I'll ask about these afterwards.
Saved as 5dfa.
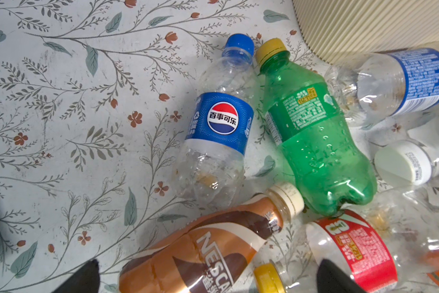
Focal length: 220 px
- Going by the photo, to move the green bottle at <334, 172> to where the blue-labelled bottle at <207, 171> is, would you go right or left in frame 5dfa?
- left
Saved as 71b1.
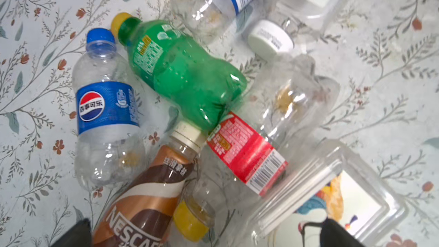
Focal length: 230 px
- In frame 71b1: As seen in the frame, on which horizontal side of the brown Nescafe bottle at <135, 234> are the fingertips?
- right
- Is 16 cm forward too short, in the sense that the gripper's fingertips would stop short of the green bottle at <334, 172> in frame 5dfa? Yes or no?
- no
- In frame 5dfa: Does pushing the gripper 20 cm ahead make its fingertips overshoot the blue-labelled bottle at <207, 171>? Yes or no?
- yes
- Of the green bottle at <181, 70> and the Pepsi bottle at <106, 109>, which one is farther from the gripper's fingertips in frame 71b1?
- the Pepsi bottle
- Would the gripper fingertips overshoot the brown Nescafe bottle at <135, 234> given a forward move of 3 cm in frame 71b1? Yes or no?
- no
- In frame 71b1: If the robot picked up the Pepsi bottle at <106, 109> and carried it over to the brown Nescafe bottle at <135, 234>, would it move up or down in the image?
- down
